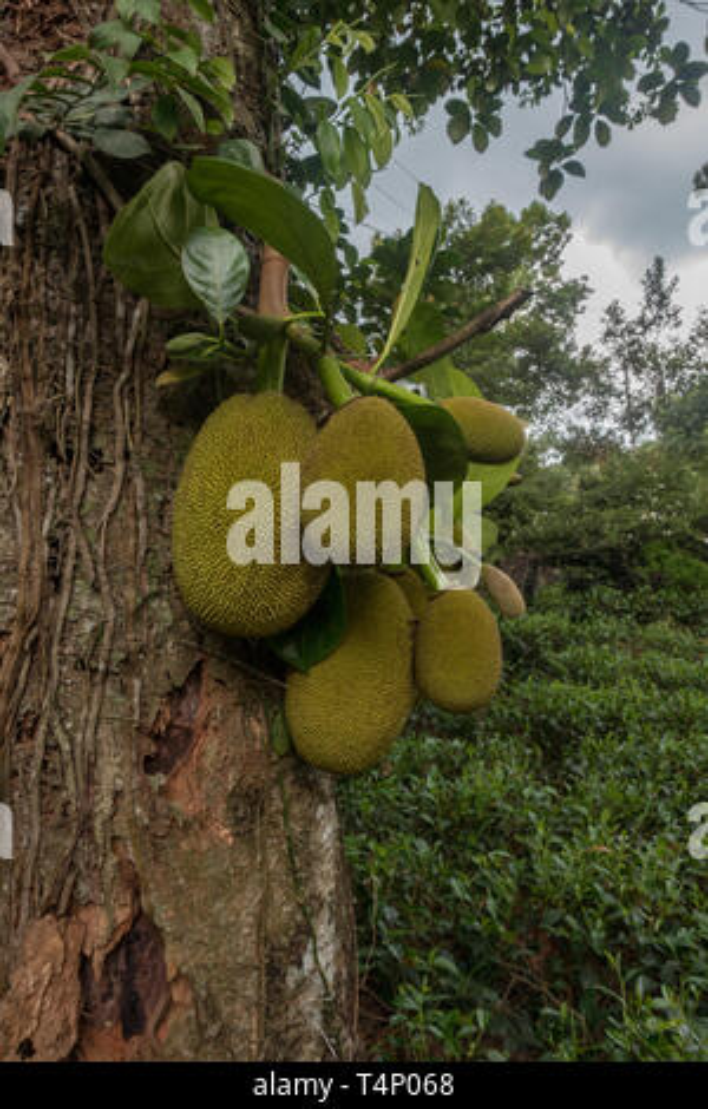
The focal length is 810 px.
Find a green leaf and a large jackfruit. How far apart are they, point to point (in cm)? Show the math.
Green leaf: pixel (414, 265), depth ≈ 132.6 cm
Large jackfruit: pixel (211, 517), depth ≈ 105.4 cm
Offset in the image plane ≈ 51.5 cm
Depth offset = 132.6 − 105.4 = 27.2 cm
Distance = √(offset in the image plane² + depth offset²) = √(51.5² + 27.2²) = 58.2 cm
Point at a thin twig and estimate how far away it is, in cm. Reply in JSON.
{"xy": [461, 336], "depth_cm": 110.6}
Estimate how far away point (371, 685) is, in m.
1.20
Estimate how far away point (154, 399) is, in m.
1.22
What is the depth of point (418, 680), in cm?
133.9
